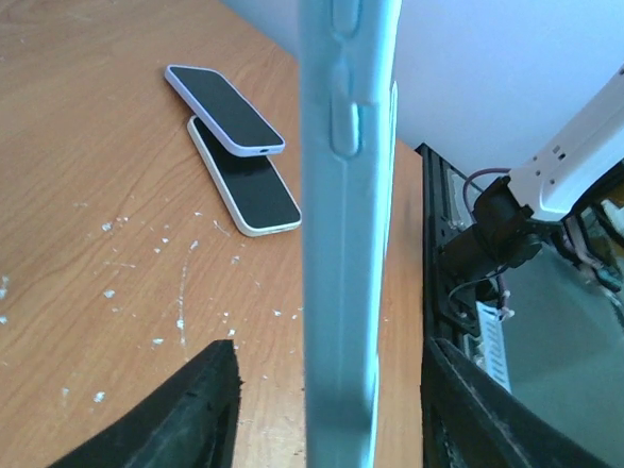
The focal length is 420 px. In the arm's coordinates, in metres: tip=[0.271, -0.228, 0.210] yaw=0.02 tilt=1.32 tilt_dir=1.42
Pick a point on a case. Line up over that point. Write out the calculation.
Case: at (343, 223)
Going straight down, the gripper lands: below the image
Gap right in the image ~ -0.025 m
Gap up in the image ~ -0.002 m
Image right, in the arm's axes = (cos(yaw), sin(yaw)) = (cos(0.02), sin(0.02)) = (1.000, 0.020)
Image up, in the arm's axes = (-sin(yaw), cos(yaw)) = (-0.020, 1.000)
Move = gap right * image right + gap up * image up = -0.025 * (1.000, 0.020) + (-0.002) * (-0.020, 1.000) = (-0.025, -0.003) m
New position = tip + move = (0.271, -0.228) + (-0.025, -0.003) = (0.246, -0.231) m
Length of the move = sqrt((-0.025)**2 + (-0.003)**2) = 0.025 m
Lined up before the move (within 0.02 m)? 0.025 >= 0.02, so no
